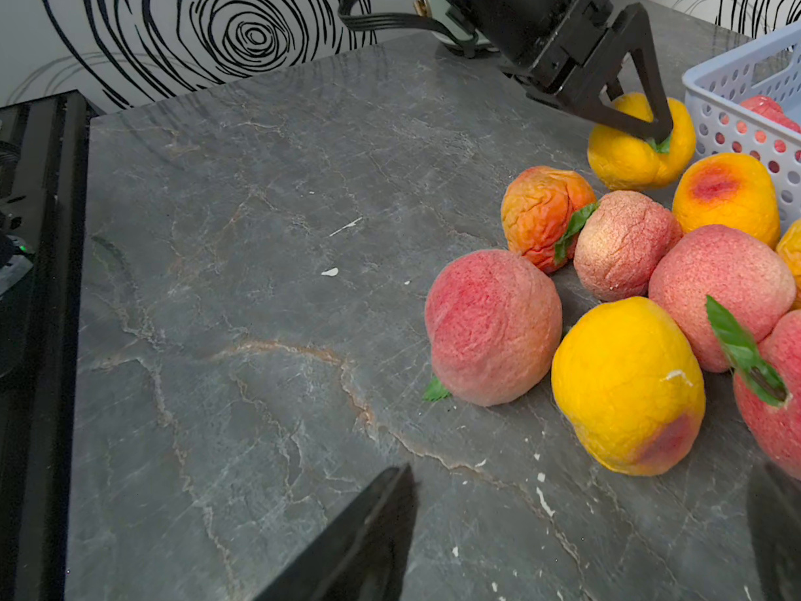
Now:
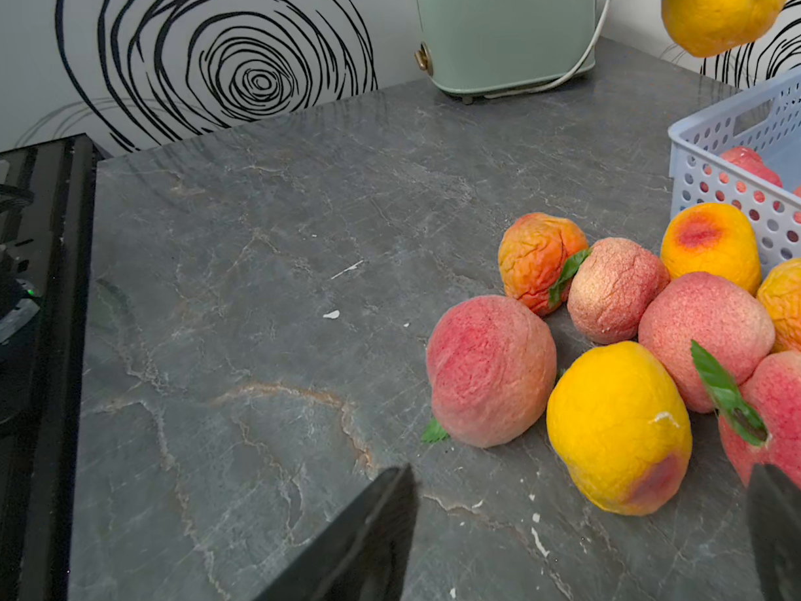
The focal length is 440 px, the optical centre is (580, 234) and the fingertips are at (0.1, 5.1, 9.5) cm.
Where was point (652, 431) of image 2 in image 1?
[663, 390]
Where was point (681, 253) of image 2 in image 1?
[695, 207]
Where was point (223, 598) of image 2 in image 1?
[222, 553]
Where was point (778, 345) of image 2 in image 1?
[798, 302]
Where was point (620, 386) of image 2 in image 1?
[629, 343]
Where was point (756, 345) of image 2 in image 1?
[775, 301]
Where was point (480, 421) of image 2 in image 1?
[482, 378]
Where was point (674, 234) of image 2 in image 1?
[687, 186]
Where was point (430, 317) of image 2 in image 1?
[431, 274]
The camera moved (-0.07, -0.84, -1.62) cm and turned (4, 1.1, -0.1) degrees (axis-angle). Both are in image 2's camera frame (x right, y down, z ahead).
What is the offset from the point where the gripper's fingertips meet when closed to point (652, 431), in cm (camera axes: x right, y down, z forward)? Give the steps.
Match in image 1: (663, 390)
Lens distortion: small
Corrected for the turn = (663, 390) rotated by (-4, -1.1, 0.1) degrees = (656, 425)
Disparity in y = 425 - 431 = -6 px, too small to triangulate
Estimated depth ≈ 18.9 cm
Right of the camera ≈ 3.1 cm
Down from the camera ≈ 7.9 cm
From the fingertips = (right, down, depth) - fingertips = (3.1, 7.9, 18.9) - (0.1, 5.1, 9.5) = (3.0, 2.8, 9.4) cm
Is that point where the fingertips would close? no
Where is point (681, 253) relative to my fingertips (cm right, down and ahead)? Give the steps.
Match in image 1: (695, 207)
Lens distortion: small, but non-square pixels can throw off triangulation
Estimated depth ≈ 28.8 cm
Right of the camera = (x - centre x) × depth / focal length = (681 - 580) × 28.8 / 440 = 6.6 cm
Down from the camera = (y - centre y) × depth / focal length = (253 - 234) × 28.8 / 440 = 1.2 cm
From the fingertips = (right, down, depth) - fingertips = (6.6, 1.2, 28.8) - (0.1, 5.1, 9.5) = (6.5, -3.9, 19.3) cm
Is that point where the fingertips would close? no
